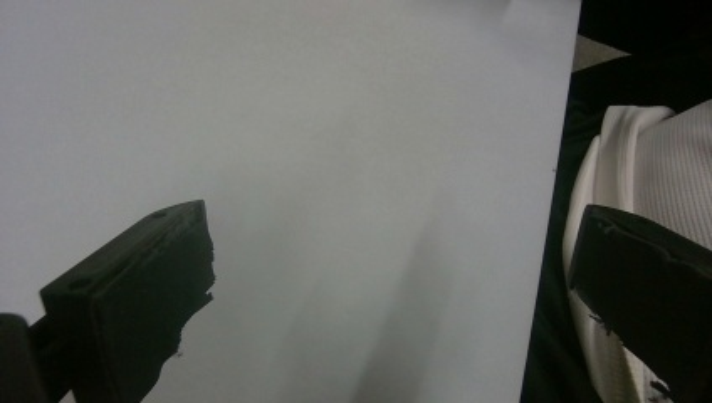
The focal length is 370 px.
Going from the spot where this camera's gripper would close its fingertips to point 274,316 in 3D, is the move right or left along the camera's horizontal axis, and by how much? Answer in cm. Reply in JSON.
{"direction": "left", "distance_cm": 4.1}

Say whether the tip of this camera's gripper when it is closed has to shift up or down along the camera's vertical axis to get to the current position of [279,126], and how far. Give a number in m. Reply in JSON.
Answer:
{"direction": "up", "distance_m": 0.046}

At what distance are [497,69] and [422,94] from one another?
0.216 ft

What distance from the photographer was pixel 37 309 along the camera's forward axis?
129 mm

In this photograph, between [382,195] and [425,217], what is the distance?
2.4 cm

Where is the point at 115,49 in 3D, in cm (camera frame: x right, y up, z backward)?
(-13.2, 8.3, -19.7)

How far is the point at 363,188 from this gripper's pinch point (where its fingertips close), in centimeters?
6.7

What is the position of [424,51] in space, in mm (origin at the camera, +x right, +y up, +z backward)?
(45, 100, -241)

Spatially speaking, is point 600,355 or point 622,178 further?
point 622,178

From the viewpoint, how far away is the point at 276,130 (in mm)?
188

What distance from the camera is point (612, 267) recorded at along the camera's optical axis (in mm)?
75

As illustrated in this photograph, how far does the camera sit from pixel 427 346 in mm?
146

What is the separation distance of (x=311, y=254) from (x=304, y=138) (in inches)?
2.50

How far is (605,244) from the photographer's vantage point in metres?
0.076

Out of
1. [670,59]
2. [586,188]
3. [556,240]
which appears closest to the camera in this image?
[556,240]

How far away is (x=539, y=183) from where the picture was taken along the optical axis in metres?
0.199

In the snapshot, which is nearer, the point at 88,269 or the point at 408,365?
the point at 88,269

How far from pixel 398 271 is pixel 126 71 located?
0.572 ft

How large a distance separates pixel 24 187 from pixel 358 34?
0.195 meters

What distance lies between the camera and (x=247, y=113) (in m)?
0.190

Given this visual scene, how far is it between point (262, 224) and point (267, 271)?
2.2 cm

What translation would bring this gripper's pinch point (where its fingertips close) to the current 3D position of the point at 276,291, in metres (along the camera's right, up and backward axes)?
(-0.042, -0.029, -0.033)

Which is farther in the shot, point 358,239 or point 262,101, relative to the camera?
point 262,101

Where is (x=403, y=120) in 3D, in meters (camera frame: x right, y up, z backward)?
(0.027, 0.046, -0.206)

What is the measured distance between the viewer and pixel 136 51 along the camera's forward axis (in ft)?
0.654

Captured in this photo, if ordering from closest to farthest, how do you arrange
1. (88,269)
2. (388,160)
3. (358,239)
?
(88,269) < (358,239) < (388,160)

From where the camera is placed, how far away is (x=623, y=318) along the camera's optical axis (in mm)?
73
